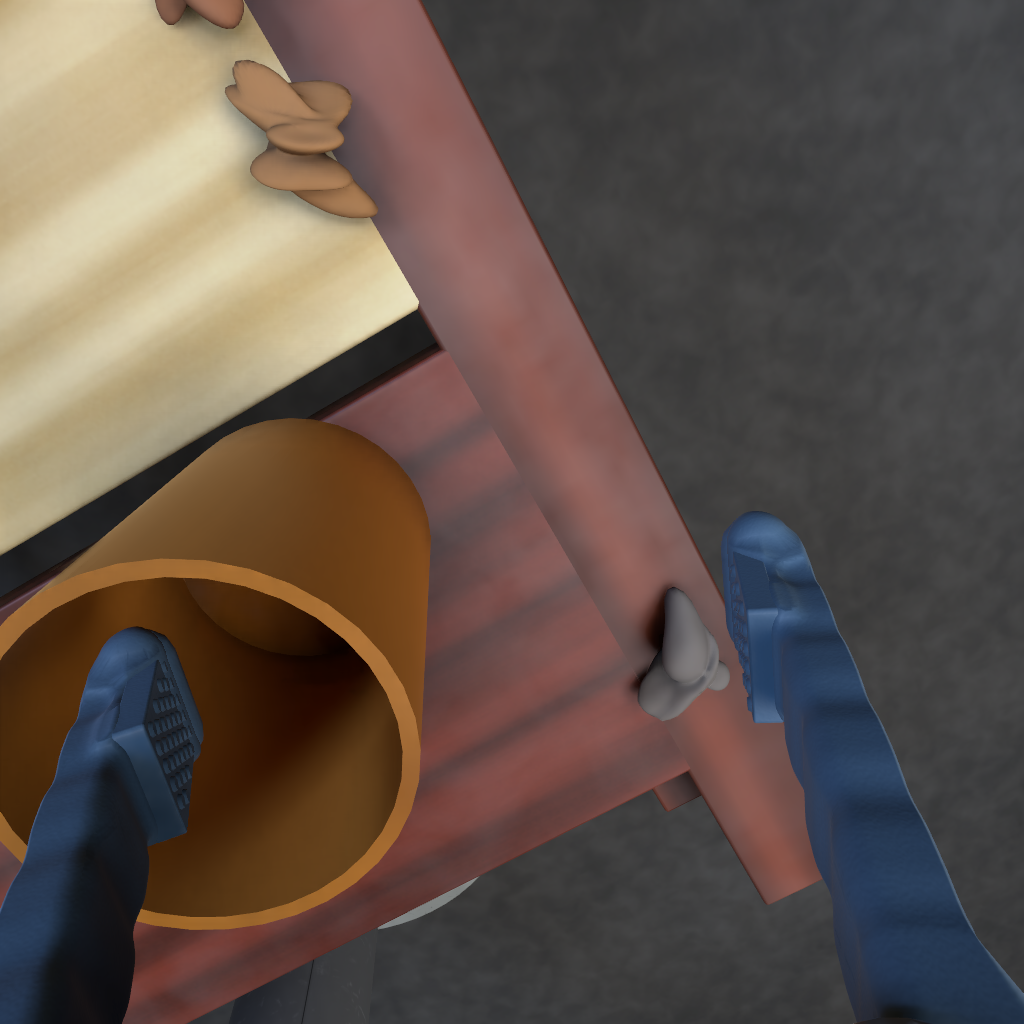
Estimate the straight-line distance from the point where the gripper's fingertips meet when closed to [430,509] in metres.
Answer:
0.116

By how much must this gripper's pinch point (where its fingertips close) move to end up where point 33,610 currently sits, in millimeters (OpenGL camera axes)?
(-83, 7, 26)

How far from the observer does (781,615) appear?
0.438ft

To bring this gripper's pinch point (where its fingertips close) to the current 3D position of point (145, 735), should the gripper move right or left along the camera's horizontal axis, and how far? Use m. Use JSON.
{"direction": "left", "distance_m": 0.053}

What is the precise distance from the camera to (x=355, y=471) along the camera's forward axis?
0.234m

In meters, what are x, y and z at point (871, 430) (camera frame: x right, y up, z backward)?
(0.517, 0.117, -1.060)

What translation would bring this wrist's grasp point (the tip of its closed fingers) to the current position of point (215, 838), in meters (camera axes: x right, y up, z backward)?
(-0.068, -0.062, -0.026)

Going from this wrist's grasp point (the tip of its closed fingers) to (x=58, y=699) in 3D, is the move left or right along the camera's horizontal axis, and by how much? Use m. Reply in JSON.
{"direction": "left", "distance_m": 0.104}

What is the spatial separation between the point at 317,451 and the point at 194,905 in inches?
5.06

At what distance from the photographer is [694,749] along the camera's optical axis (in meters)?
0.334

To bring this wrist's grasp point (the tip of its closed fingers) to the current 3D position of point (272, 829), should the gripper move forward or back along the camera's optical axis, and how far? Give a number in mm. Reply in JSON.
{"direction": "forward", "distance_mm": 30}

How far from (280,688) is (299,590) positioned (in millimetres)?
134

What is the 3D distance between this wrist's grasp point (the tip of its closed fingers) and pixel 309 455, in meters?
0.086

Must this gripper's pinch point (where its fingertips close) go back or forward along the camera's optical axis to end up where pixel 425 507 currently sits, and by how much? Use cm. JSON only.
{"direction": "forward", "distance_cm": 11.0}

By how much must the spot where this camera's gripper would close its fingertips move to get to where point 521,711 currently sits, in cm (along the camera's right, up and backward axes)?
(1.7, -5.9, -14.5)

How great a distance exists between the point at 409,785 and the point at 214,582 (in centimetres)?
14.5

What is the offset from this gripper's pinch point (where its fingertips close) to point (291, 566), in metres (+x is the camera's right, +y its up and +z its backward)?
(-0.034, 0.016, 0.017)

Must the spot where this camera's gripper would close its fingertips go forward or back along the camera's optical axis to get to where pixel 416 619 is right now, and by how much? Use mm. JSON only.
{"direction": "forward", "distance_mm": 25}

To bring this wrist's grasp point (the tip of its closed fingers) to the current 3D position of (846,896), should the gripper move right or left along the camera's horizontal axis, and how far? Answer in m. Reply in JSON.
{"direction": "right", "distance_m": 0.050}

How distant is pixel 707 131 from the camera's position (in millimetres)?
910
